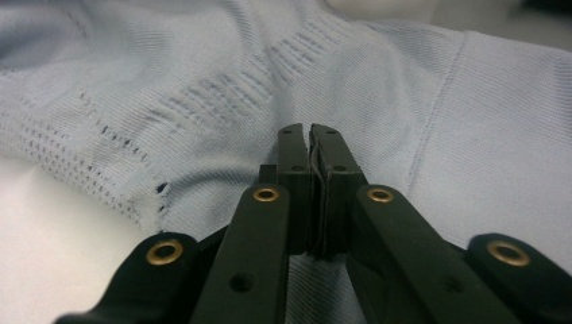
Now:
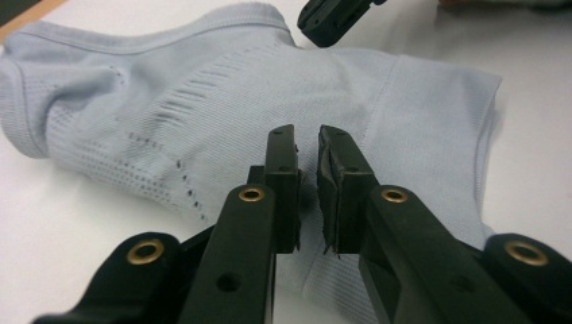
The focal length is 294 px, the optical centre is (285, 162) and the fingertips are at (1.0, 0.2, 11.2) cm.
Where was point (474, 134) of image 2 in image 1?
[567, 141]
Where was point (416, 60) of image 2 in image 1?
[491, 40]
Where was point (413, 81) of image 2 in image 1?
[487, 74]
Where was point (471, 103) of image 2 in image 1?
[566, 101]
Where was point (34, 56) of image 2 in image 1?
out of view
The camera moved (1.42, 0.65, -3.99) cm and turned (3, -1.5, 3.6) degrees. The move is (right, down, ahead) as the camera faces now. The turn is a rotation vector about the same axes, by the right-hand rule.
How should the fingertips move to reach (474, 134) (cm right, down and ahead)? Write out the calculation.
Match in image 1: (567, 141)
Lens distortion: small
Corrected for the turn = (567, 141) rotated by (-3, 1.5, -3.6) degrees = (580, 138)
Shift in x = 580 − 474 = 106 px
Pixels from centre = 580 − 285 = 295 px
Depth = (focal length × move right − pixels from centre × move ahead) ÷ shift = (294 × 1.42 − 295 × (-3.99)) ÷ 106 = (417.48 − (-1177.05)) ÷ 106 = 1594.53 ÷ 106 = 15.0 cm
Right of the camera = (x − centre x) × depth ÷ focal length = (474 − 285) × 15.0 ÷ 294 = 9.6 cm
Down from the camera = (y − centre y) × depth ÷ focal length = (134 − 162) × 15.0 ÷ 294 = -1.4 cm
From the fingertips = (right, down, depth) − fingertips = (9.6, -1.4, 15.0) − (1.0, 0.2, 11.2) = (8.6, -1.6, 3.8) cm
Is that point where the fingertips would close? no
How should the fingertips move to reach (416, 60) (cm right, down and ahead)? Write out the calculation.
Match in image 1: (491, 40)
Lens distortion: small
Corrected for the turn = (491, 40) rotated by (-3, 1.5, -3.6) degrees = (490, 43)
Shift in x = 490 − 416 = 74 px
Pixels from centre = 490 − 285 = 205 px
Depth = (focal length × move right − pixels from centre × move ahead) ÷ shift = (294 × 1.42 − 205 × (-3.99)) ÷ 74 = (417.48 − (-817.95)) ÷ 74 = 1235.43 ÷ 74 = 16.7 cm
Right of the camera = (x − centre x) × depth ÷ focal length = (416 − 285) × 16.7 ÷ 294 = 7.4 cm
Down from the camera = (y − centre y) × depth ÷ focal length = (60 − 162) × 16.7 ÷ 294 = -5.8 cm
From the fingertips = (right, down, depth) − fingertips = (7.4, -5.8, 16.7) − (1.0, 0.2, 11.2) = (6.4, -6.0, 5.5) cm
Is that point where the fingertips would close? no
